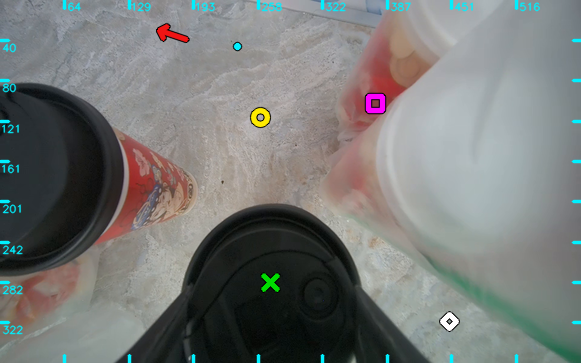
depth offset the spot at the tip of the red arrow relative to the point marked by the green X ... 20.4 cm.
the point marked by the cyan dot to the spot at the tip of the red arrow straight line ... 11.2 cm.
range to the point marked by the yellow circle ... 28.2 cm.
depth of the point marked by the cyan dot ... 29.0 cm.
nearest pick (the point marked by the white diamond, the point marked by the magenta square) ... The point marked by the magenta square.
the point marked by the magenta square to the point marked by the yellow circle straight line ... 14.7 cm.
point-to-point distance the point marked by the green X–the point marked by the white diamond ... 31.9 cm.
